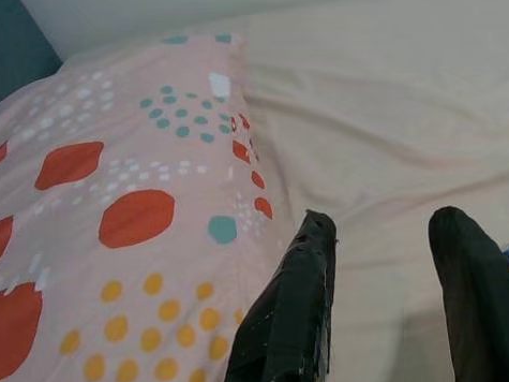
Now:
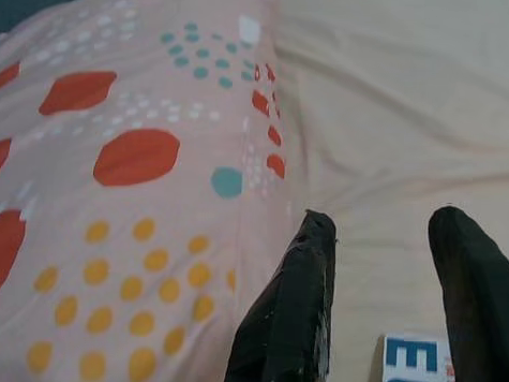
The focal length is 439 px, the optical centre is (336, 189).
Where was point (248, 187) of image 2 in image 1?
[241, 231]
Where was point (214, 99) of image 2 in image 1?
[199, 154]
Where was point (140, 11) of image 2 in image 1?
[116, 80]
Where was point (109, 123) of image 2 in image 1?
[105, 190]
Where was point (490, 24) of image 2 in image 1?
[438, 50]
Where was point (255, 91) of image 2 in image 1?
[234, 141]
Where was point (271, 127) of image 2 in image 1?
[253, 172]
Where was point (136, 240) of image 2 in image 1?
[148, 294]
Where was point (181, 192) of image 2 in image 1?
[182, 244]
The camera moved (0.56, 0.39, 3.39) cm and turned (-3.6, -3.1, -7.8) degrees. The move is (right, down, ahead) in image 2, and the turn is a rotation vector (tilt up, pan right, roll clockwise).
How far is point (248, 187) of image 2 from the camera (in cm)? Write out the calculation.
Match in image 1: (241, 231)
Lens distortion: small
Without the rotation = (241, 231) rotated by (3.6, 3.1, 7.8) degrees = (263, 192)
Shift in x = 263 - 248 = 15 px
Pixels from centre = 263 - 336 = -73 px
Depth = (focal length · move right - pixels from centre · move ahead) / shift = (439 · 0.56 - (-73) · 3.39) / 15 = (245.84 - (-247.47)) / 15 = 493.31 / 15 = 32.9 cm
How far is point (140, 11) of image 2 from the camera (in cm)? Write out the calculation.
Match in image 1: (116, 80)
Lens distortion: small
Without the rotation = (116, 80) rotated by (3.6, 3.1, 7.8) degrees = (159, 26)
Shift in x = 159 - 140 = 19 px
Pixels from centre = 159 - 336 = -177 px
Depth = (focal length · move right - pixels from centre · move ahead) / shift = (439 · 0.56 - (-177) · 3.39) / 19 = (245.84 - (-600.03)) / 19 = 845.87 / 19 = 44.5 cm
